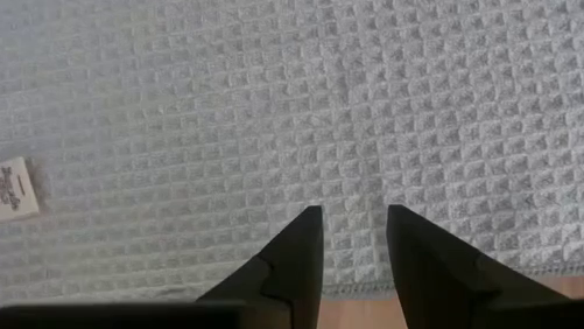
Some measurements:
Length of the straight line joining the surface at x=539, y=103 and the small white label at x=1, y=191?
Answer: 0.221 m
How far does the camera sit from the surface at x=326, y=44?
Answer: 0.146 m
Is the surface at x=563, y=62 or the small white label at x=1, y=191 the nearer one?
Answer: the surface at x=563, y=62
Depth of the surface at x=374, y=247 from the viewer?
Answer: 0.142 m
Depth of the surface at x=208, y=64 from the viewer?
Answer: 0.156 m
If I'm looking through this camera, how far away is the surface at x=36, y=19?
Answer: 0.171 m
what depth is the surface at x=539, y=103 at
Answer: 0.130 m
